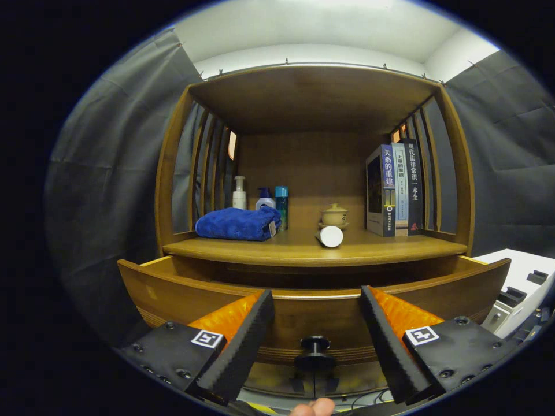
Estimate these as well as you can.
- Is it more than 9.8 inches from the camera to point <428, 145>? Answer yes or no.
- yes
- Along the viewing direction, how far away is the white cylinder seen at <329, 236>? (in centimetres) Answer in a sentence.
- Along the camera's viewing axis, the white cylinder seen at <329, 236> is 35.7 centimetres out.
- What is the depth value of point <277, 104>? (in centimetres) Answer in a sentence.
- The depth of point <277, 104> is 47.7 centimetres.
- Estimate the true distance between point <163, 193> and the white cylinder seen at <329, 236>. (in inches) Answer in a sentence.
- The direct distance between point <163, 193> and the white cylinder seen at <329, 236> works out to 14.7 inches.
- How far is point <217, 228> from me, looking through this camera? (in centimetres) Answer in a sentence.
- From the lens, point <217, 228> is about 46.7 centimetres away.
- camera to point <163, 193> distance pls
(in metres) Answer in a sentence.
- Along the camera's viewing axis, point <163, 193> is 0.353 metres out.
